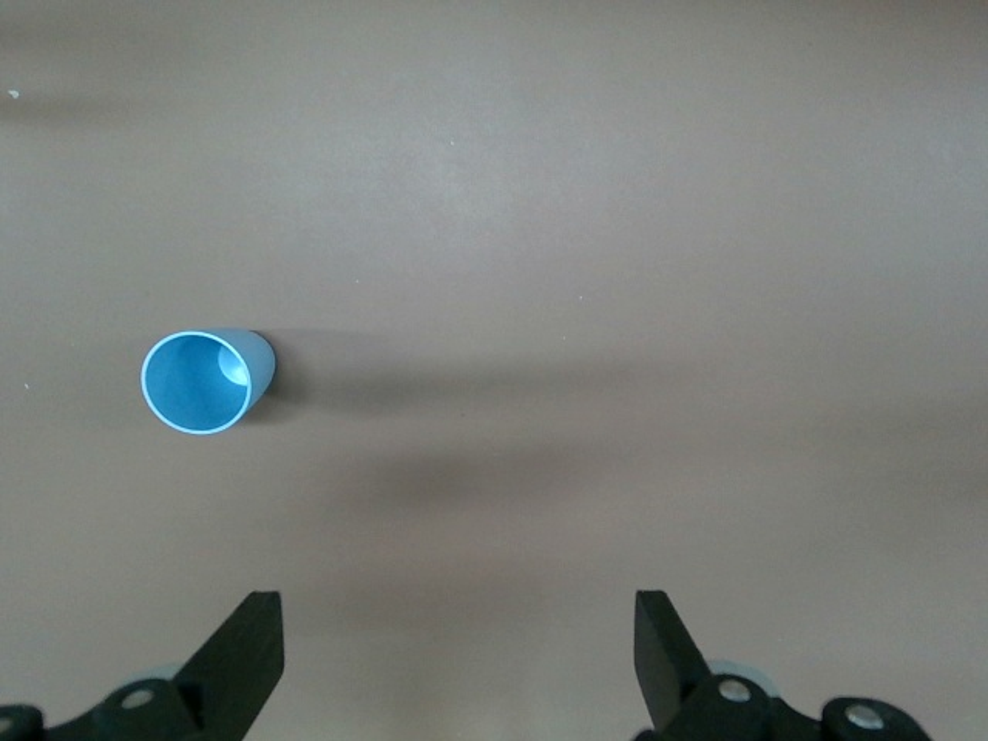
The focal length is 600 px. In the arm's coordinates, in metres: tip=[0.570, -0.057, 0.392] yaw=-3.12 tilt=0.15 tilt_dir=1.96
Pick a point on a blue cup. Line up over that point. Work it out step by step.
Blue cup: pixel (204, 377)
Spot straight below the gripper: (464, 350)
Error right in the image ≈ -0.222 m
Error up in the image ≈ -0.010 m
Image right, in the arm's axes = (cos(yaw), sin(yaw)) = (cos(-3.12), sin(-3.12)) = (-1.000, -0.022)
Image up, in the arm's axes = (-sin(yaw), cos(yaw)) = (0.022, -1.000)
Move = error right × image right + error up × image up = -0.222 × (-1.000, -0.022) + (-0.010) × (0.022, -1.000) = (0.222, 0.015) m
New position = tip + move = (0.570, -0.057) + (0.222, 0.015) = (0.792, -0.042) m
Distance to move = √(0.222² + 0.015²) = 0.223 m
Lined up to begin with (within 0.02 m)? 0.223 ≥ 0.02, so no
